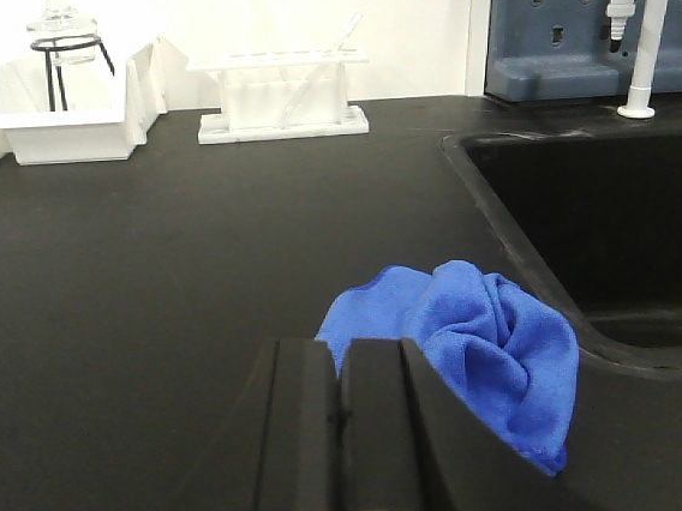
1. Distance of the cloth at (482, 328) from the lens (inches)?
12.7 inches
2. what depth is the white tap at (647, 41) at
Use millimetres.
700 millimetres
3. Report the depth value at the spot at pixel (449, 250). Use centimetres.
48.9 centimetres
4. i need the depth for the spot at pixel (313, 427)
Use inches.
3.4 inches
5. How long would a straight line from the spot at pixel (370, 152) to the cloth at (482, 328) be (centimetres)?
40.6 centimetres
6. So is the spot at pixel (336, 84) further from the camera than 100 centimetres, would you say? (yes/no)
No
